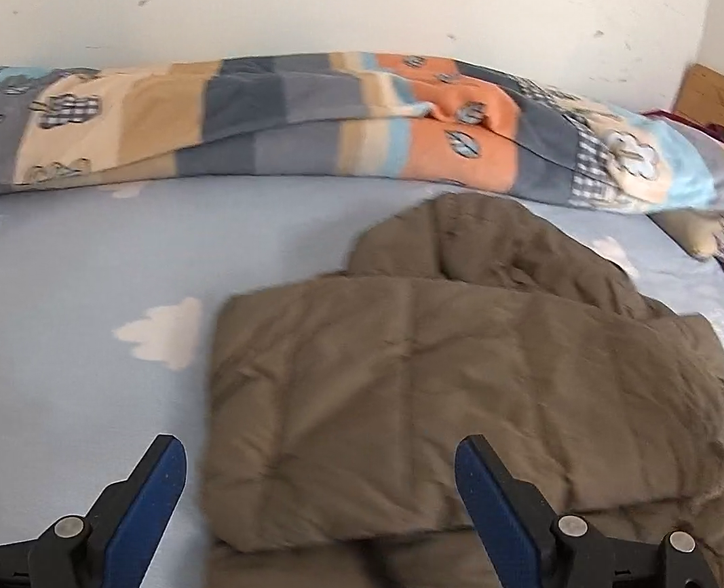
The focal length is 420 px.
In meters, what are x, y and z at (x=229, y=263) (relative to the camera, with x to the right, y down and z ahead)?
(-0.129, -0.031, 0.397)

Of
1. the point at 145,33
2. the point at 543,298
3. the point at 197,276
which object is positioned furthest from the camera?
the point at 145,33

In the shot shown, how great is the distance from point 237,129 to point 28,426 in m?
0.421

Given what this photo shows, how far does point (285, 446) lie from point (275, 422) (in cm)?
1.9

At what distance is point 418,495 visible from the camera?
0.555 feet

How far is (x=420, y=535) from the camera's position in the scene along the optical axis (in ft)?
0.546

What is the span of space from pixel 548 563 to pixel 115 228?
49.9 cm

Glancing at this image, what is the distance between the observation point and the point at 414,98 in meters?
0.564

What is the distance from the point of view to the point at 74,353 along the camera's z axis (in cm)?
28.1

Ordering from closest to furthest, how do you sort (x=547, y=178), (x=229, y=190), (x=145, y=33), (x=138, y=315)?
(x=138, y=315) → (x=229, y=190) → (x=547, y=178) → (x=145, y=33)

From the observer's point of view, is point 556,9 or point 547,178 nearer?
point 547,178

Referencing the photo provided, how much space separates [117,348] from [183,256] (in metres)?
0.133

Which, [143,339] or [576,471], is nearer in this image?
[576,471]

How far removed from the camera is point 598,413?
200 millimetres

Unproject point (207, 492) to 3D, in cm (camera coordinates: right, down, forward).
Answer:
(-7.6, 9.8, 18.1)

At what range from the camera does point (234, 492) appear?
185 mm

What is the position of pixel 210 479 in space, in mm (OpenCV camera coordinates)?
(-75, 93, 185)

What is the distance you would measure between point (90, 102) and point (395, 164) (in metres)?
0.436

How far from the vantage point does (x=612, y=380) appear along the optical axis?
219 mm

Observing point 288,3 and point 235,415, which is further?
point 288,3

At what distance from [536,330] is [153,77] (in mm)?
588

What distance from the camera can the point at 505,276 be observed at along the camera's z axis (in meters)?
0.331

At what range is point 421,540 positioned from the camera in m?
0.165
